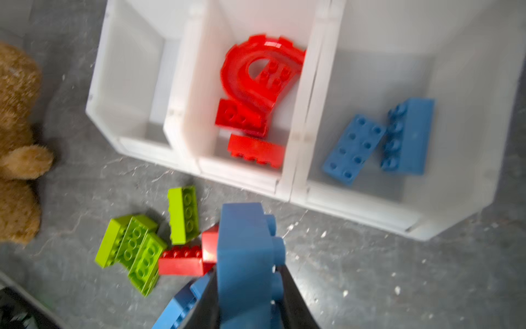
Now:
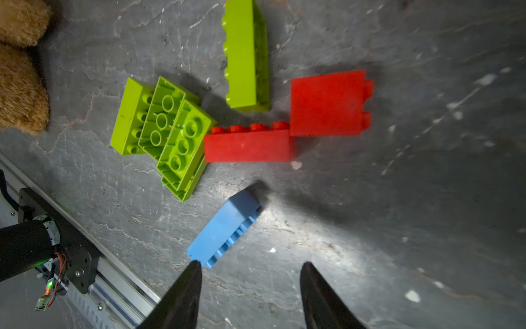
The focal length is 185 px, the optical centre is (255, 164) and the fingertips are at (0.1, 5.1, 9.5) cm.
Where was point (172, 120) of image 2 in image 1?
[139, 243]
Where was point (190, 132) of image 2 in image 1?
[151, 252]
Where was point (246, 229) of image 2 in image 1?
[184, 315]
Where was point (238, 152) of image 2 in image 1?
[177, 270]
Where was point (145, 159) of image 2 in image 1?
[119, 262]
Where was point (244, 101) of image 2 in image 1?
[179, 242]
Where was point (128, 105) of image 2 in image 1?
[110, 235]
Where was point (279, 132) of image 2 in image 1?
[197, 260]
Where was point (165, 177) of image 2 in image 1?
[134, 282]
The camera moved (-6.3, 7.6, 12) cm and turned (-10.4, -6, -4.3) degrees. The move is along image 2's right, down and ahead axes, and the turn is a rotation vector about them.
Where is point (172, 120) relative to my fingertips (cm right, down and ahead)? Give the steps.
Match in image 1: (139, 243)
Lens distortion: small, but non-square pixels can throw off triangulation
Depth ≈ 16.3 cm
Right of the camera ≈ -7.3 cm
Down from the camera ≈ -3.7 cm
Offset = (right, down, depth) − fingertips = (-7.3, -3.7, 16.3) − (0.1, 5.1, 9.5) = (-7.4, -8.8, 6.8) cm
Between the fingers? no
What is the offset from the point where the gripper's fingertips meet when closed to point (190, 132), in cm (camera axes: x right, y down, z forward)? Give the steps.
Match in image 1: (151, 252)
Lens distortion: small, but non-square pixels can throw off triangulation
Depth ≈ 15.0 cm
Right of the camera ≈ -5.2 cm
Down from the camera ≈ -2.4 cm
Offset = (right, down, depth) − fingertips = (-5.2, -2.4, 15.0) − (0.1, 5.1, 9.5) = (-5.3, -7.5, 5.5) cm
Between the fingers? no
